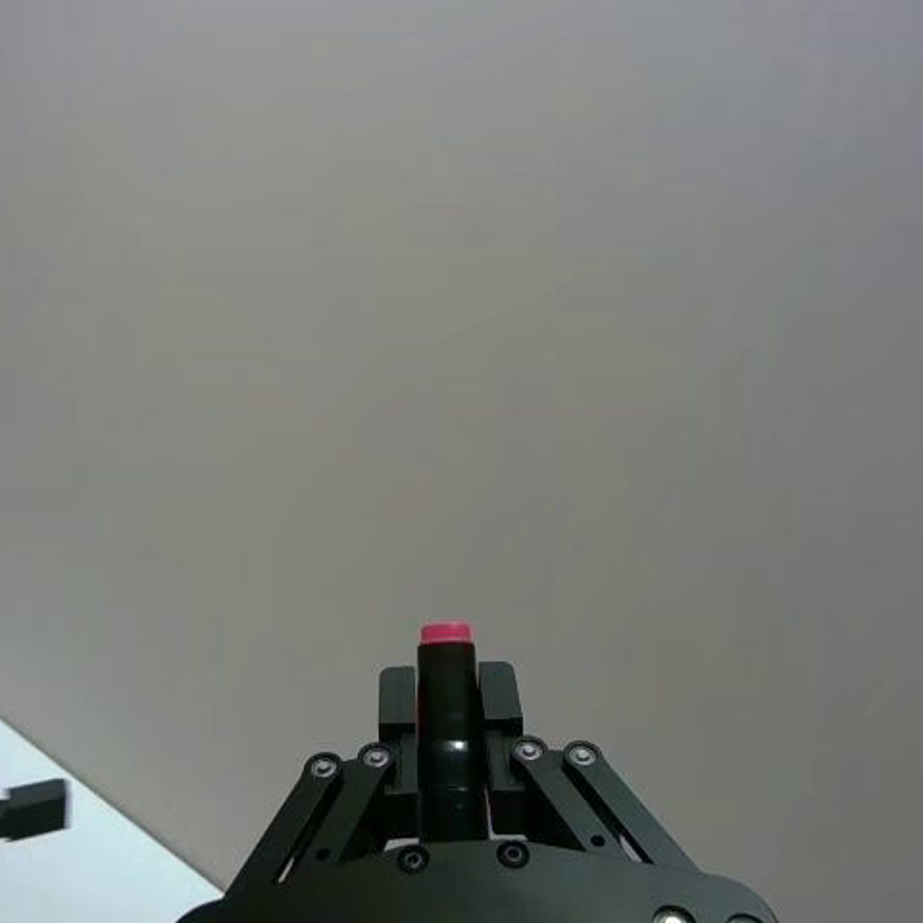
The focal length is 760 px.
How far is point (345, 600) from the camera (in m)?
0.377
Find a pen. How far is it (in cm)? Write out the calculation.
Pixel: (447, 677)
Edges: (418, 733), (483, 731)
Size in the image = sqrt((483 - 418)^2 + (733 - 731)^2) = 65 px
Physical size: about 1.2 cm
Distance = focal length * physical size / size in the image = 760 * 1.2 / 65 = 14.0 cm
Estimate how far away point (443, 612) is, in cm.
34.7
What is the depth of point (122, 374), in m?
0.443
